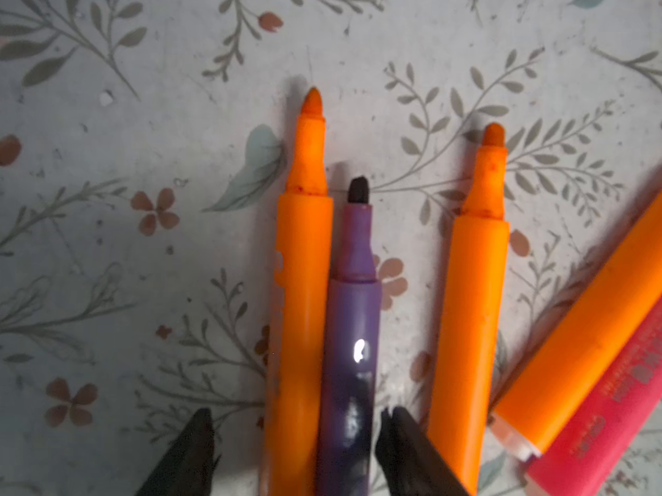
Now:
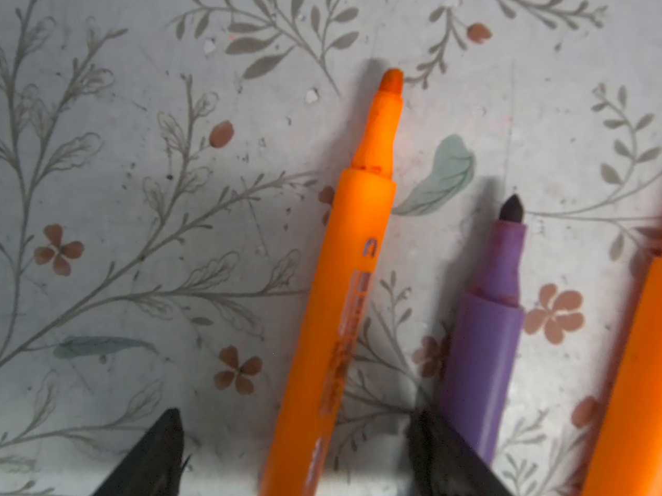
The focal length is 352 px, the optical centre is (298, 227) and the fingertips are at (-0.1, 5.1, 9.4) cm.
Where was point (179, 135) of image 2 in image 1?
out of view
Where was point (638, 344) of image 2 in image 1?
[450, 297]
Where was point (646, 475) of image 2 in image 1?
[465, 414]
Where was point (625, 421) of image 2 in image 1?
[447, 368]
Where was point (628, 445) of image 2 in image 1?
[450, 389]
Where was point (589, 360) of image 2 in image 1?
[418, 318]
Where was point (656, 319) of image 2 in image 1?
[458, 273]
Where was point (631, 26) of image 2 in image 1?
[408, 7]
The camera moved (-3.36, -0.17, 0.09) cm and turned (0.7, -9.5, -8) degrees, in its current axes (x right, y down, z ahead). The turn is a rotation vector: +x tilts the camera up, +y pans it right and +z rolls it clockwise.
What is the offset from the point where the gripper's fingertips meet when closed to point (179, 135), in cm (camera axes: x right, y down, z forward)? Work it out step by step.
Same point in image 1: out of view, so can't triangulate
Estimated depth ≈ 10.0 cm
Right of the camera ≈ -3.4 cm
Down from the camera ≈ -2.4 cm
Offset = (right, down, depth) - fingertips = (-3.4, -2.4, 10.0) - (-0.1, 5.1, 9.4) = (-3.3, -7.5, 0.6) cm
If I closed now, would that point be between the fingertips? no
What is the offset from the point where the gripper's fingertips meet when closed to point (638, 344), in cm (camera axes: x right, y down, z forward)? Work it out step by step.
Same point in image 1: (450, 297)
Lens distortion: small
Without the rotation = (450, 297) rotated by (-0.7, 9.5, 8) degrees = (513, 335)
Shift in x = 513 - 638 = -125 px
Pixels from centre = 513 - 298 = 215 px
Depth = (focal length * move right - pixels from centre * move ahead) / shift = (352 * (-3.36) - 215 * 0.09) / (-125) = (-1182.72 - 19.35) / (-125) = -1202.07 / (-125) = 9.6 cm
Right of the camera ≈ 9.3 cm
Down from the camera ≈ 3.0 cm
Offset = (right, down, depth) - fingertips = (9.3, 3.0, 9.6) - (-0.1, 5.1, 9.4) = (9.4, -2.1, 0.2) cm
If I closed now, would that point be between the fingertips? no
